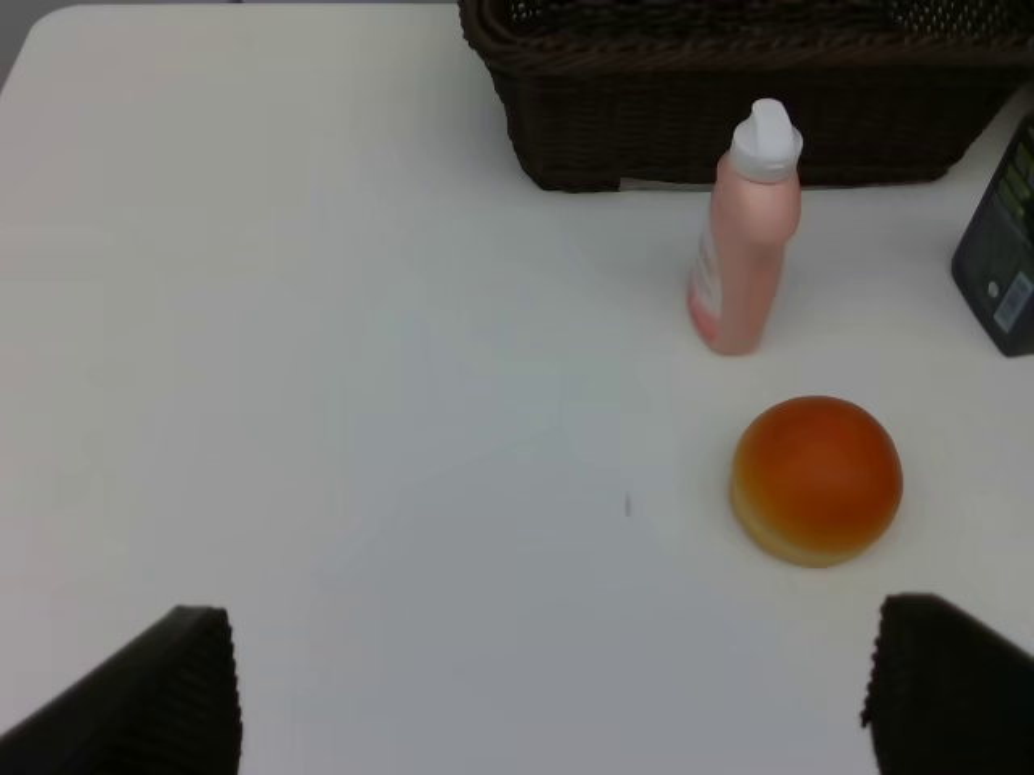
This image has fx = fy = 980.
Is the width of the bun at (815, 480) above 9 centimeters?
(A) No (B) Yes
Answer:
A
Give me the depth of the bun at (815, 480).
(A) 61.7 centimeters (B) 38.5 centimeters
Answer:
B
